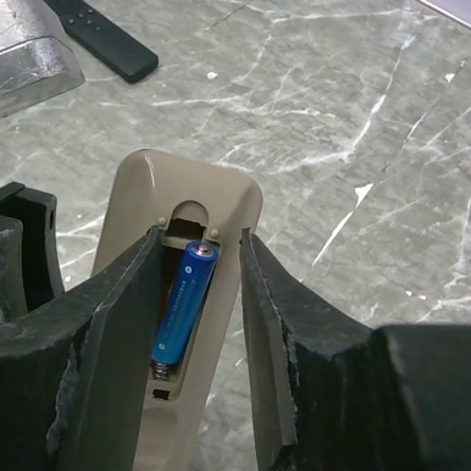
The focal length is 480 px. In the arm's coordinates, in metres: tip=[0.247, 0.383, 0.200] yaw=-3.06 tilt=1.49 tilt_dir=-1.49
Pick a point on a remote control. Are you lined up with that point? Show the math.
Remote control: pixel (182, 206)
Going straight down, the gripper lands at: (198, 244)
Error right in the picture: about -0.005 m
Error up in the picture: about 0.009 m
Picture right, in the arm's axes = (cos(yaw), sin(yaw)) = (cos(-3.06), sin(-3.06)) = (-0.997, -0.082)
Picture up, in the arm's axes = (-sin(yaw), cos(yaw)) = (0.082, -0.997)
Move = error right * picture right + error up * picture up = -0.005 * (-0.997, -0.082) + 0.009 * (0.082, -0.997) = (0.006, -0.009) m
New position = tip + move = (0.247, 0.383) + (0.006, -0.009) = (0.253, 0.374) m
Length of the move = sqrt(0.006^2 + (-0.009)^2) = 0.011 m
Lined up (within 0.02 m)? 0.011 < 0.02, so yes
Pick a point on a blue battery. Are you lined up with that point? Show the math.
Blue battery: pixel (183, 304)
Going straight down, the gripper lands at: (198, 244)
Error right in the picture: about -0.003 m
Error up in the picture: about -0.016 m
Picture right, in the arm's axes = (cos(yaw), sin(yaw)) = (cos(-3.06), sin(-3.06)) = (-0.997, -0.082)
Picture up, in the arm's axes = (-sin(yaw), cos(yaw)) = (0.082, -0.997)
Move = error right * picture right + error up * picture up = -0.003 * (-0.997, -0.082) + (-0.016) * (0.082, -0.997) = (0.002, 0.016) m
New position = tip + move = (0.247, 0.383) + (0.002, 0.016) = (0.249, 0.399) m
Length of the move = sqrt(0.002^2 + 0.016^2) = 0.016 m
Lined up (within 0.02 m)? 0.016 < 0.02, so yes
